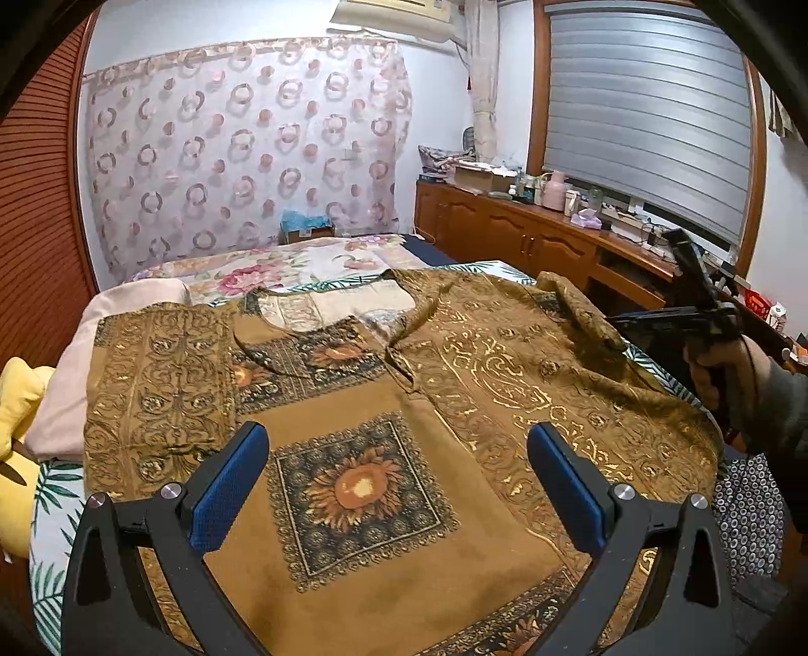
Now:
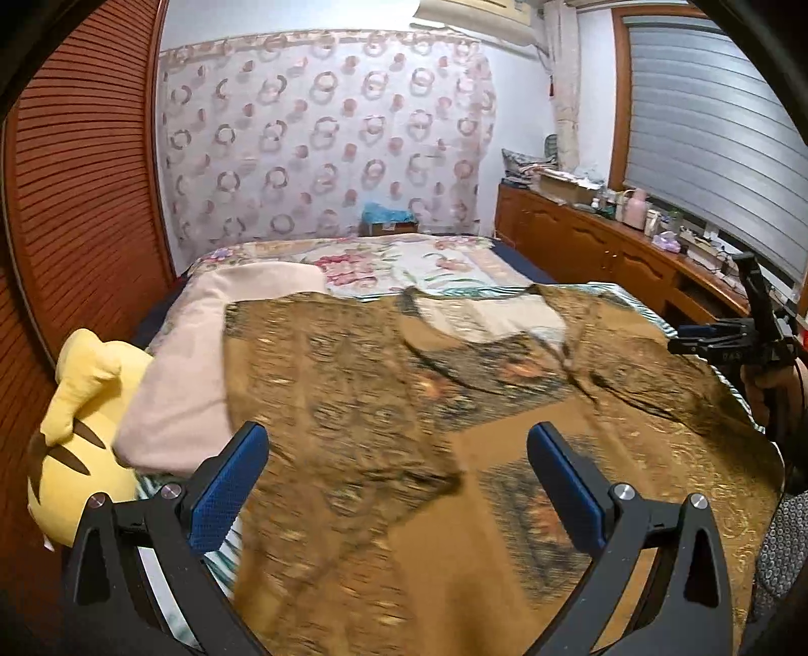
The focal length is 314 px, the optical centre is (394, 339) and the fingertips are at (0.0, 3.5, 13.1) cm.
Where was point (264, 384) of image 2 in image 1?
[112, 381]
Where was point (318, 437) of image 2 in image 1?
[140, 420]
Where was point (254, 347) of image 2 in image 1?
[112, 352]
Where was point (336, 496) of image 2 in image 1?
[145, 466]
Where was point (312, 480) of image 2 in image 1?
[129, 453]
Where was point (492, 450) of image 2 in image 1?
[282, 431]
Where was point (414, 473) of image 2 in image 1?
[202, 448]
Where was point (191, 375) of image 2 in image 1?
[73, 381]
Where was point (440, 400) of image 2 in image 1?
[248, 386]
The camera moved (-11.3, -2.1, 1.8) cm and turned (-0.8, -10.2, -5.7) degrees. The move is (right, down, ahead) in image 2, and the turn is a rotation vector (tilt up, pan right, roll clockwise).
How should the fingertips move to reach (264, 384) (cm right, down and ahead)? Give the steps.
In image 1: (112, 381)
Lens distortion: too large to triangulate
Estimated depth ≈ 20.5 cm
Right of the camera ≈ -9.1 cm
Down from the camera ≈ 3.1 cm
From the fingertips = (right, down, depth) - fingertips = (-9.1, 3.1, 20.5) - (0.0, 3.5, 13.1) = (-9.1, -0.4, 7.4) cm
Between the fingers? no
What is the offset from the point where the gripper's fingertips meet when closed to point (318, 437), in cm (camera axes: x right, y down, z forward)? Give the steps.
In image 1: (140, 420)
Lens distortion: too large to triangulate
Estimated depth ≈ 18.6 cm
Right of the camera ≈ -4.7 cm
Down from the camera ≈ 6.2 cm
From the fingertips = (right, down, depth) - fingertips = (-4.7, 6.2, 18.6) - (0.0, 3.5, 13.1) = (-4.7, 2.7, 5.5) cm
Between the fingers? no
